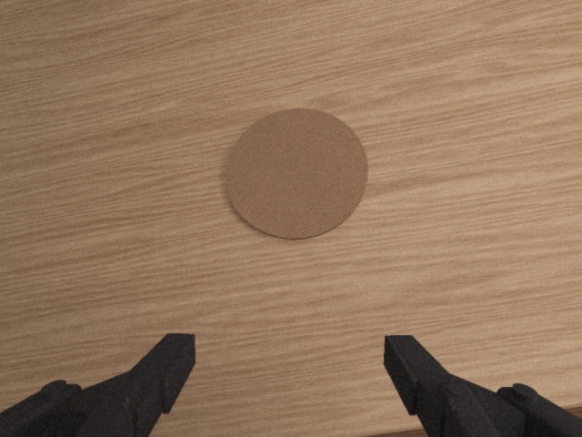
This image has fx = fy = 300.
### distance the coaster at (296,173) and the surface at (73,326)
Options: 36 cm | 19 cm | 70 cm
19 cm

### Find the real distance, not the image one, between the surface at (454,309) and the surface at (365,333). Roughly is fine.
6 cm

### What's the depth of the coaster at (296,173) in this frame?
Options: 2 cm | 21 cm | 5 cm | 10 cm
21 cm

